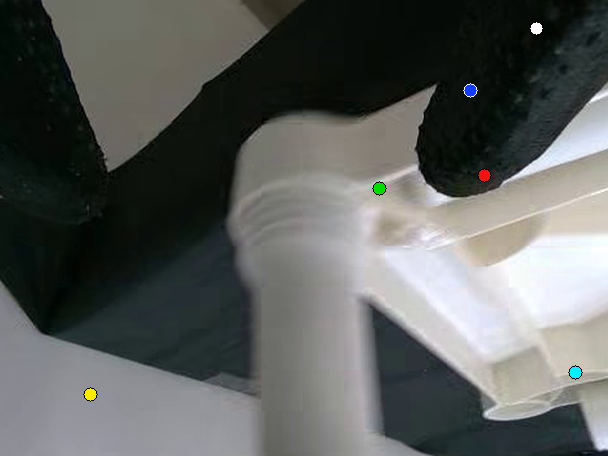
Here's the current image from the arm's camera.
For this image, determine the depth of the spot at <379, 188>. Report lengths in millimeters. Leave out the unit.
202
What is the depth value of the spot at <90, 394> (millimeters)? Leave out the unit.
369
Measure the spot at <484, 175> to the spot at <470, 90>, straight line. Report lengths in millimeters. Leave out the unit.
14
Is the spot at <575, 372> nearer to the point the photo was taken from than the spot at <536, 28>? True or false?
false
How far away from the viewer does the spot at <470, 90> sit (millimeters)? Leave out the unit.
77
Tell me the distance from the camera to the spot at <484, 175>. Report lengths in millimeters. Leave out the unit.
84
